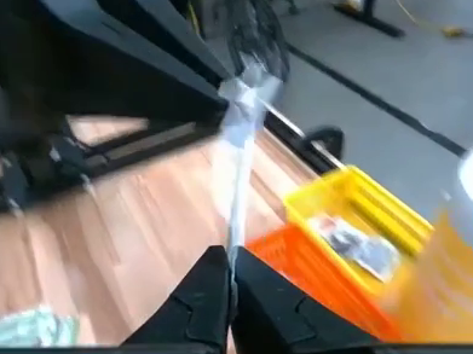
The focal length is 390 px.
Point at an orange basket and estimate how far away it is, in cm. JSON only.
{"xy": [287, 249], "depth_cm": 44.6}
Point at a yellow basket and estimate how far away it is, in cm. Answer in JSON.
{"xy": [344, 195], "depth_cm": 50.7}
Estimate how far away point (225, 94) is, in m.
0.132
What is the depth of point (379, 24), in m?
2.775
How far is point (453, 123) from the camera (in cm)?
192.3
